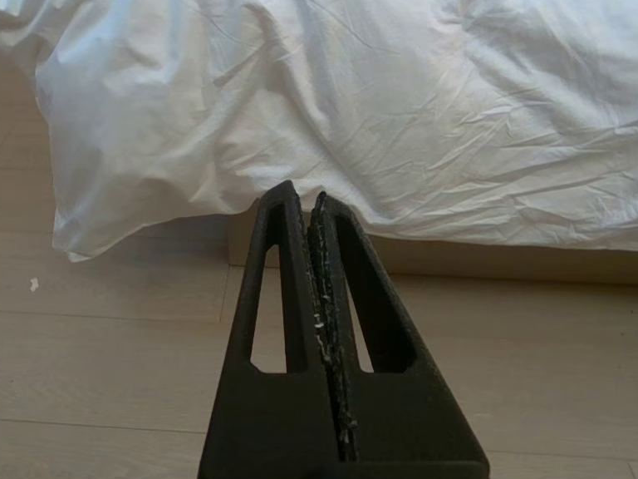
closest to lens, the spot at column 435, row 339 or the spot at column 555, row 84: spot at column 555, row 84
the spot at column 456, row 205 depth estimate (cm): 69.4
the spot at column 385, row 192 distance from lens (cm): 68.5
